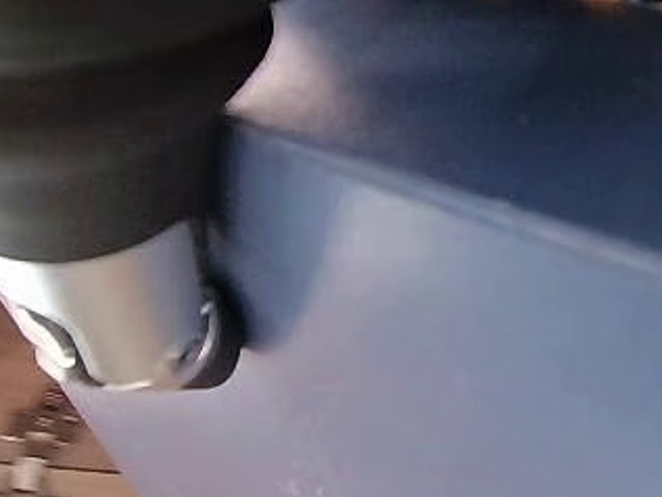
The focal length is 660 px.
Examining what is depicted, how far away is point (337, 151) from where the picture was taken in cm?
7.6

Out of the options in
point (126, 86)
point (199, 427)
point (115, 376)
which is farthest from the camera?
point (199, 427)

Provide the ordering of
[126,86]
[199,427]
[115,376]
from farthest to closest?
[199,427] → [115,376] → [126,86]

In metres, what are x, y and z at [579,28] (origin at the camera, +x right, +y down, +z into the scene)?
(0.034, -0.030, 0.087)

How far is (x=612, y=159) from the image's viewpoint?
6.4cm

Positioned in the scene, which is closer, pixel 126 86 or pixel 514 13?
pixel 126 86

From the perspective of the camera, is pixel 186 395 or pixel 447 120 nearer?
pixel 447 120

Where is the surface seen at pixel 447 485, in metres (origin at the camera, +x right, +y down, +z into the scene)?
(0.016, 0.032, 0.089)

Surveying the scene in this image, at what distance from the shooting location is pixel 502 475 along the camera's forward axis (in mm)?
82

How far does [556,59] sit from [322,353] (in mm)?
51

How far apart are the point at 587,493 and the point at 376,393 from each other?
30mm

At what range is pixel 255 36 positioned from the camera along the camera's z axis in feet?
0.247

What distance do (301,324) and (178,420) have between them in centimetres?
5.7

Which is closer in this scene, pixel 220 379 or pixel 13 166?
pixel 13 166

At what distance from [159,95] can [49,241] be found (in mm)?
22

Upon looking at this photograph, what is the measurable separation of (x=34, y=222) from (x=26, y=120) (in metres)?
0.014

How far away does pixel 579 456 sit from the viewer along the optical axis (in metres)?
0.073

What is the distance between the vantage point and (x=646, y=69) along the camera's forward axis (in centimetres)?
7.6

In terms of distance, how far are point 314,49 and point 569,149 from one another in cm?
4.4

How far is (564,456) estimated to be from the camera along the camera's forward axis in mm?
74

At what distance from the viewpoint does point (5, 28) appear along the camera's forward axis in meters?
0.056

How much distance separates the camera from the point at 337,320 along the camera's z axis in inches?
3.49

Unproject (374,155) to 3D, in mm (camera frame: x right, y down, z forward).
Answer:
(5, -10, 73)
